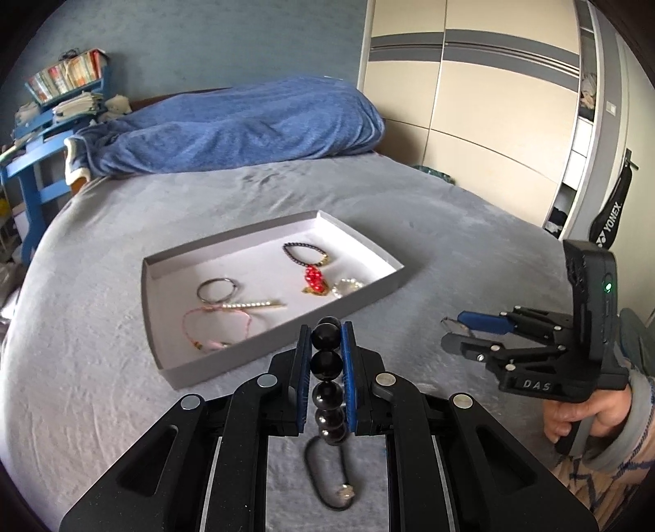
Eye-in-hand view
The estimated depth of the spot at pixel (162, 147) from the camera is 0.712 meters.
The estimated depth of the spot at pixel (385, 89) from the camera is 1.534 meters.
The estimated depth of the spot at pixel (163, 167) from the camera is 0.727 meters.
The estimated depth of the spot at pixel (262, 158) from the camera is 0.885 meters.
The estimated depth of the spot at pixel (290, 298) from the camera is 0.295 meters.
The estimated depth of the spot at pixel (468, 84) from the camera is 0.983 meters.
